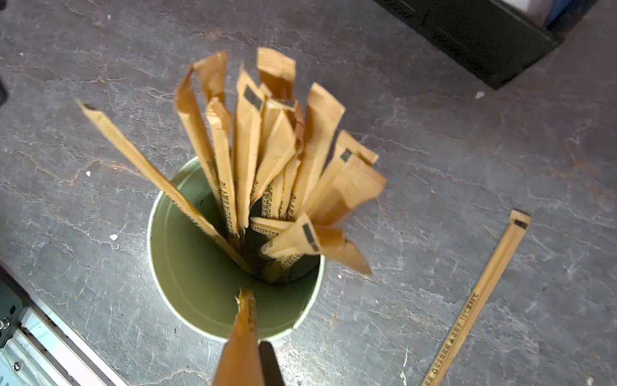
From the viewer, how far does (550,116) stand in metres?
0.325

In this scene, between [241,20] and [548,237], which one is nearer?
[548,237]

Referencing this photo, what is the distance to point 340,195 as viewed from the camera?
0.450ft

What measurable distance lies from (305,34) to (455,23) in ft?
0.447

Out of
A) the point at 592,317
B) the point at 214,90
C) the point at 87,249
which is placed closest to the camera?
the point at 214,90

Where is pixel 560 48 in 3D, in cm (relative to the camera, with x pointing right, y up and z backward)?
(21.6, 11.9, -32.7)

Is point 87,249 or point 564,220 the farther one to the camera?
point 87,249

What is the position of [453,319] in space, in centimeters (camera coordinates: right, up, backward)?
(12.3, -10.3, -32.6)

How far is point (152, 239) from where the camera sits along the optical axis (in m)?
0.192

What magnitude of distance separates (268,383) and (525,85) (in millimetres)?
344

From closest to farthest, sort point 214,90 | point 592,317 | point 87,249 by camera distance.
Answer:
point 214,90, point 592,317, point 87,249

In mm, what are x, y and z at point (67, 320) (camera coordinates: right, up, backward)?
(-285, -141, -356)

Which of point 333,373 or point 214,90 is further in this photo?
point 333,373

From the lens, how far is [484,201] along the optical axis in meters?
0.327

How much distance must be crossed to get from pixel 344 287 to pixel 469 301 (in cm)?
10.4

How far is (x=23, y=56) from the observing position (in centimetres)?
37.3

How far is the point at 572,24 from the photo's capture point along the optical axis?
246 millimetres

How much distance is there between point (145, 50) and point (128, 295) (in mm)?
266

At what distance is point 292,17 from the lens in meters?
0.346

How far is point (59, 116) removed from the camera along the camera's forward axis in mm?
366

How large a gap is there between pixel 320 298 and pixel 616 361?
0.763ft

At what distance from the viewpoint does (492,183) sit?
0.327 metres

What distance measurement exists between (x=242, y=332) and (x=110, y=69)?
38.7 cm
